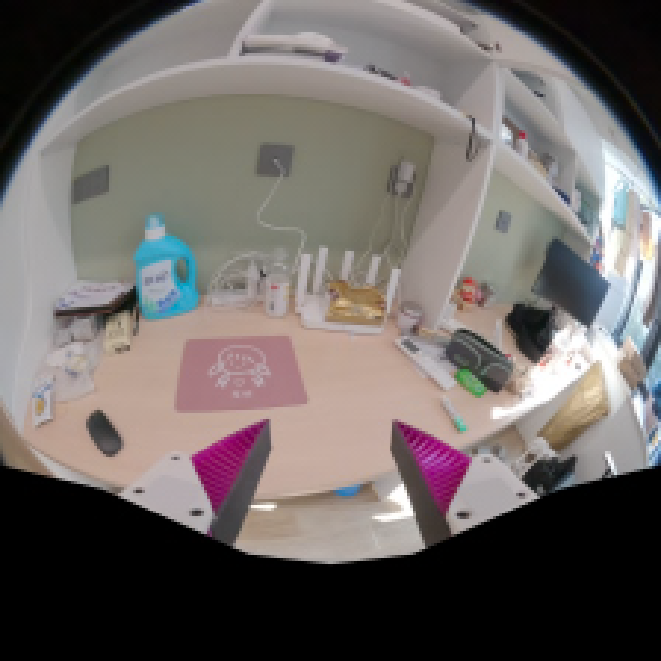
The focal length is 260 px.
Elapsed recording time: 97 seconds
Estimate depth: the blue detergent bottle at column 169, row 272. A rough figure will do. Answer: 0.55 m
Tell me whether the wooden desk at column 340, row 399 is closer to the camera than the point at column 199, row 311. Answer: Yes
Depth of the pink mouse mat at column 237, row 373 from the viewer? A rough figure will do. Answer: 0.51 m
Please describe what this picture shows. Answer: The picture shows a wide-angle view of a cluttered desk beneath white shelves, with a blue bottle, a router, a mouse and a pink mat, and two gripper fingers in the foreground.
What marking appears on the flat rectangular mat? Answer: It bears a white line drawing of a cartoon character with a small heart and some lettering beneath it.
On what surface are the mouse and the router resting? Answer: A light wood-toned desk.
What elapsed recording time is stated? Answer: 97 seconds.
